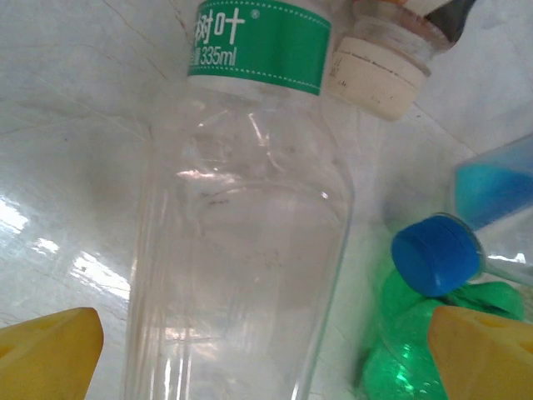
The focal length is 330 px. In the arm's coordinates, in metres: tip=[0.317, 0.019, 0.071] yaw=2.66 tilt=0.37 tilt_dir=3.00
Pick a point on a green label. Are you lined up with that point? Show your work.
Green label: at (265, 43)
Where the gripper would land: (221, 247)
Offset right in the picture ~ 0.007 m
Offset up in the picture ~ 0.075 m
Picture right, in the arm's axes = (cos(yaw), sin(yaw)) = (cos(2.66), sin(2.66)) = (-0.886, 0.463)
Picture up, in the arm's axes = (-sin(yaw), cos(yaw)) = (-0.463, -0.886)
Move = offset right * picture right + offset up * picture up = 0.007 * (-0.886, 0.463) + 0.075 * (-0.463, -0.886) = (-0.041, -0.063) m
New position = tip + move = (0.317, 0.019) + (-0.041, -0.063) = (0.276, -0.044) m
Distance to move = sqrt((-0.041)**2 + (-0.063)**2) = 0.075 m
Lined up (within 0.02 m)? 0.075 >= 0.02, so no
